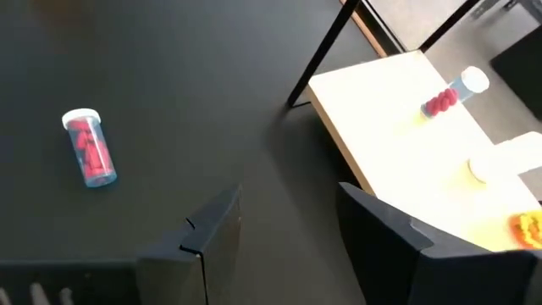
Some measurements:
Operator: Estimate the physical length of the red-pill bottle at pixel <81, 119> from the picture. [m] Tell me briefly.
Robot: Estimated 0.066 meters.
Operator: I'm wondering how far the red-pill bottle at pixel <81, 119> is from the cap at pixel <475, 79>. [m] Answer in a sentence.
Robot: My estimate is 0.364 meters.
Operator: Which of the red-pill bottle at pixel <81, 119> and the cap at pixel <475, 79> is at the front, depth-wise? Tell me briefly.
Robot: Closer: the red-pill bottle
